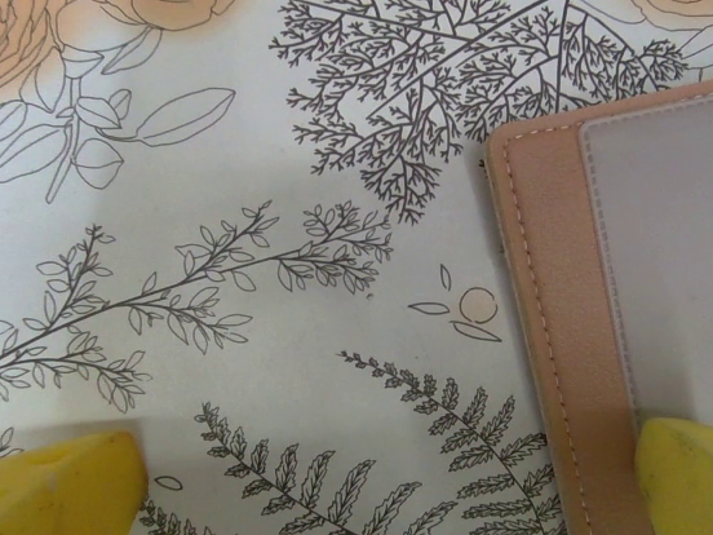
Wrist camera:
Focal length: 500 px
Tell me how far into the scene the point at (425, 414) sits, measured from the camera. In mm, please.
Around 97 millimetres
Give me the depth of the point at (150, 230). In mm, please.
Around 98 millimetres
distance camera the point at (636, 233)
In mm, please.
Around 96 millimetres
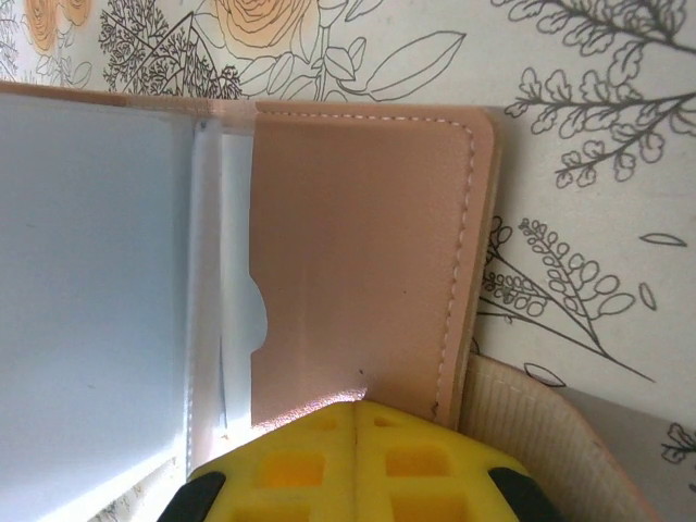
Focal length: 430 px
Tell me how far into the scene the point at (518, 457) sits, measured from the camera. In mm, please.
Around 74 millimetres
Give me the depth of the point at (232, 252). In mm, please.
Around 105 millimetres
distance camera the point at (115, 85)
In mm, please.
Around 147 millimetres
